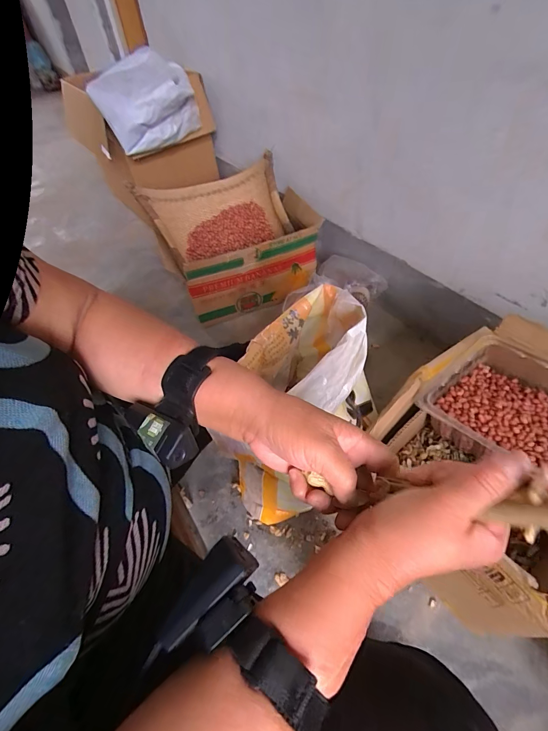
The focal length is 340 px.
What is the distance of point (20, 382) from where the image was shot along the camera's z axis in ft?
0.71

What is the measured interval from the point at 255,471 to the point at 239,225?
0.91 m

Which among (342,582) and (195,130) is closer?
(342,582)

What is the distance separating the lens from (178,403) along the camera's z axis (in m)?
0.29

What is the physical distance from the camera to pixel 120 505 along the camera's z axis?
0.29 meters

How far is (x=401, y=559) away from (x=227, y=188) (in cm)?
136.2

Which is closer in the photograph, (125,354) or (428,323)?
(125,354)

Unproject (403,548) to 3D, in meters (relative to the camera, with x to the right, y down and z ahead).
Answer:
(0.079, 0.112, 0.207)

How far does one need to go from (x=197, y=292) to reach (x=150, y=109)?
762mm

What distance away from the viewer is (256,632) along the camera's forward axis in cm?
20.5

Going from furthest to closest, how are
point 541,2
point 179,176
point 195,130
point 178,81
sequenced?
point 179,176
point 195,130
point 178,81
point 541,2

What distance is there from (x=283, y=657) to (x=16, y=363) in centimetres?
24.1

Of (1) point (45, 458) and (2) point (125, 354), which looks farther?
(2) point (125, 354)

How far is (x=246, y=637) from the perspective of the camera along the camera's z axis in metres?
0.20

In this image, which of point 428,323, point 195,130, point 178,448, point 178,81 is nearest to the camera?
point 178,448

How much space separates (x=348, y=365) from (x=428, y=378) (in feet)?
0.83

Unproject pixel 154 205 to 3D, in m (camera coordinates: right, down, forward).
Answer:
(-0.433, -0.583, 1.223)

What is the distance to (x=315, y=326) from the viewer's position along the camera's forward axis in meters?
0.72

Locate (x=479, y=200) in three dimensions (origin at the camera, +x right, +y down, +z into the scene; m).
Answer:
(0.465, -0.373, 0.761)

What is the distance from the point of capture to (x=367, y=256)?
1.10 meters

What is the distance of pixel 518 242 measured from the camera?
2.394ft

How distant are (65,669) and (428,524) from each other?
0.23 m

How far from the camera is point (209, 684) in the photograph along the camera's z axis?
0.619 ft
